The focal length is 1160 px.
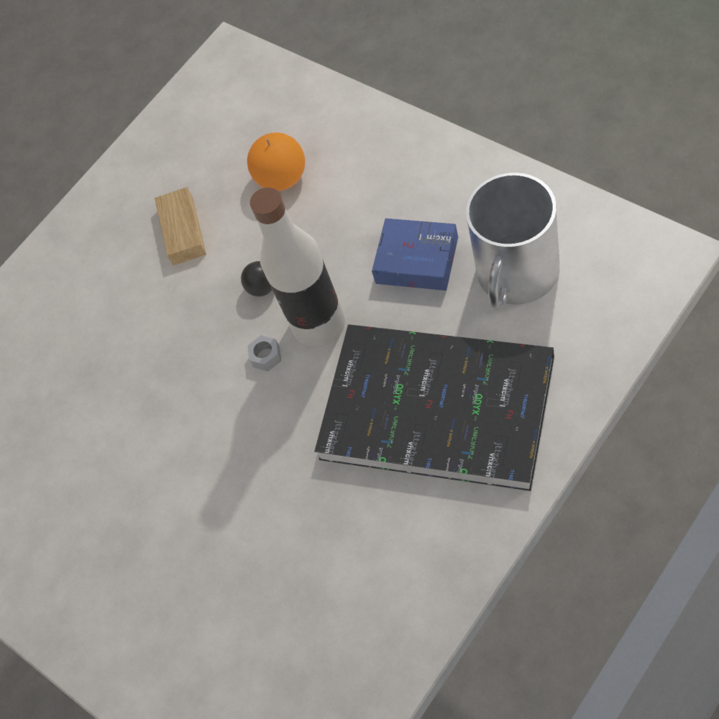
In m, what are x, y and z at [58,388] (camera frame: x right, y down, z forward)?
(-0.338, 0.033, 1.305)

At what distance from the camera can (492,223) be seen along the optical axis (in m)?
1.25

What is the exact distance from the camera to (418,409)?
1185mm

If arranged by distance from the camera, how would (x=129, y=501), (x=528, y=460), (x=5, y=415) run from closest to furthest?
(x=528, y=460) → (x=129, y=501) → (x=5, y=415)

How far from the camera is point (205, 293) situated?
4.361 ft

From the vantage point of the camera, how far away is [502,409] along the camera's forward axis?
1.17 m

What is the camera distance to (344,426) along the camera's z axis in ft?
3.91

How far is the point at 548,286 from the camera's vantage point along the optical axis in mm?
1238

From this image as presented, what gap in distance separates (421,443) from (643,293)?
0.29 m

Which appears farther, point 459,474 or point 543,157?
point 543,157

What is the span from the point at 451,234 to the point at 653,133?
1222mm

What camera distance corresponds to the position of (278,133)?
4.426 ft

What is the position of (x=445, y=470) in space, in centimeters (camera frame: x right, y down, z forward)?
(8.5, 11.0, 114.8)

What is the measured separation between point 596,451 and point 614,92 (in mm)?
1424

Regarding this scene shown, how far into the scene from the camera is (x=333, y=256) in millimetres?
1321

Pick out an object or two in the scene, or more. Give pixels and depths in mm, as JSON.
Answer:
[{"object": "block", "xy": [180, 226], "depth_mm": 1354}, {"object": "book", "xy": [437, 406], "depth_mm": 1183}]

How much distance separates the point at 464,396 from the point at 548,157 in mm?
1293

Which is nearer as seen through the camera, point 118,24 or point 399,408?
point 399,408
